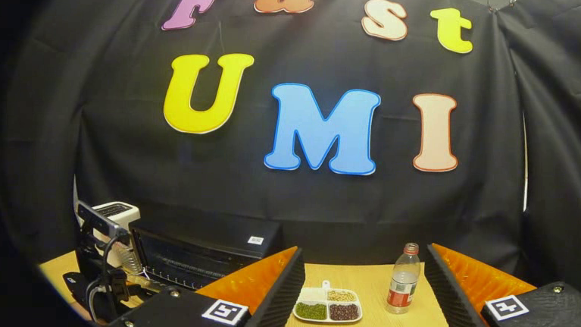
what is distance between the point at (x=517, y=95) and the point at (x=478, y=38)
[cm] 33.0
How far is the point at (x=446, y=58) to the point at (x=454, y=83)? [cm] 11.7
How far off is the point at (x=454, y=83) from whoever took this picture? [cm] 66.5
Tell me the distance between the camera and the point at (x=478, y=38). [cm] 65.1
Please tell me the depth of the point at (x=510, y=10) as seen from the camera. [cm] 53.1
what is distance of the point at (x=251, y=154) to the camera
[cm] 71.9
Estimate, in the real 3D scene, the distance from the point at (x=510, y=10) to the point at (x=306, y=79). [cm] 102.8
